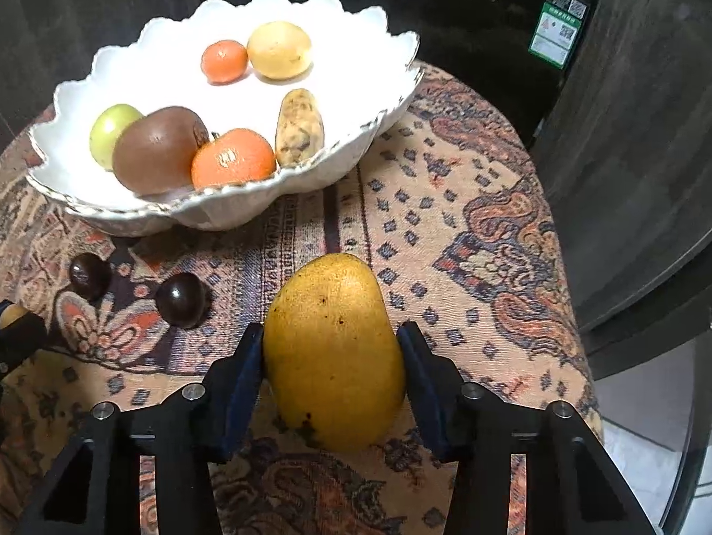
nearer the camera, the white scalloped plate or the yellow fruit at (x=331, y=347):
The yellow fruit.
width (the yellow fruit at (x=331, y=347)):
46 millimeters.
